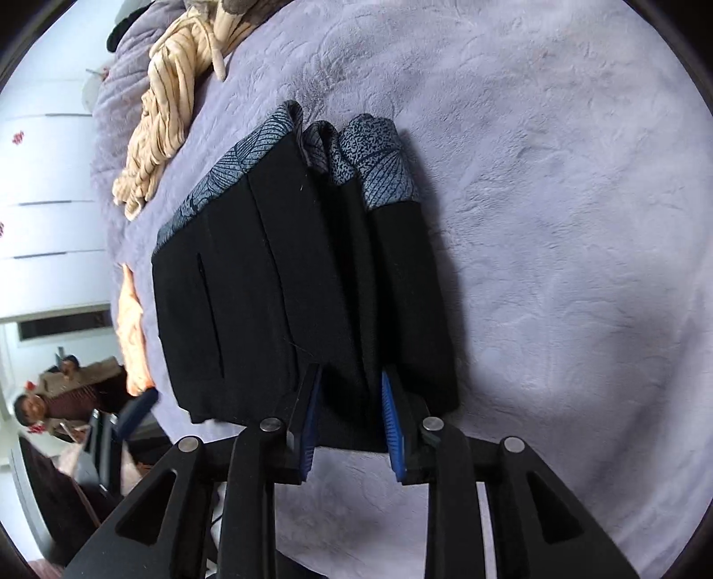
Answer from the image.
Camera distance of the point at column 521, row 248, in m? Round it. 0.11 metres
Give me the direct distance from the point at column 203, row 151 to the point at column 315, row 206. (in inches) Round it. 12 inches
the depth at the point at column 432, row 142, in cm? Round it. 12 centimetres
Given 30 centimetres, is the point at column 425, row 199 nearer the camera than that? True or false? True
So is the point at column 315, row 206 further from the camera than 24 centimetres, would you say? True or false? False
